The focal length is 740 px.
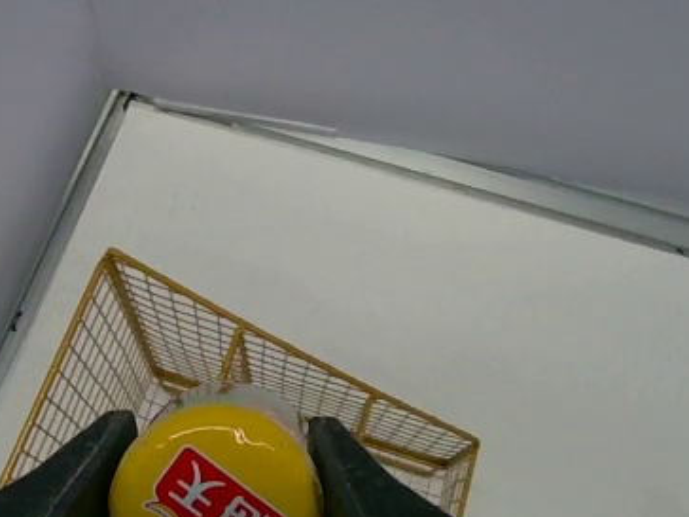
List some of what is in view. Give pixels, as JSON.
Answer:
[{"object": "rack", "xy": [150, 324]}]

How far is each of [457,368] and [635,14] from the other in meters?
0.27

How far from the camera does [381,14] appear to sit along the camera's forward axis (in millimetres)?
555

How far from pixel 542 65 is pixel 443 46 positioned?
0.07 metres

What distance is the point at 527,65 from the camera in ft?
1.85

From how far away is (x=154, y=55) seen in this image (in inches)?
25.69

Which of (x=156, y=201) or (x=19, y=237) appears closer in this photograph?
(x=19, y=237)

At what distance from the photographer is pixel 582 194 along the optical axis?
68.2 cm

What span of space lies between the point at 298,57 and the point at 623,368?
14.09 inches

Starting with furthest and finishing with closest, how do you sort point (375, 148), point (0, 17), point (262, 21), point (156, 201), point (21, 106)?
point (375, 148)
point (156, 201)
point (262, 21)
point (21, 106)
point (0, 17)

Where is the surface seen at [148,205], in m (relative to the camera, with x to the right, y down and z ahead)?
(-0.169, -0.046, 0.633)

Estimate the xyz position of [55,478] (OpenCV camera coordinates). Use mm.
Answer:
(-41, 31, 98)

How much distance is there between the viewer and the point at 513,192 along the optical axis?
2.224ft

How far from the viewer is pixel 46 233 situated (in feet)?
2.08

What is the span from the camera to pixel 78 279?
0.60 m

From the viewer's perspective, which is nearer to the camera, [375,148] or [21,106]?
[21,106]

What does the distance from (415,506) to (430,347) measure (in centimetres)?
51.0

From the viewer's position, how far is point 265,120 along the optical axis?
692 millimetres
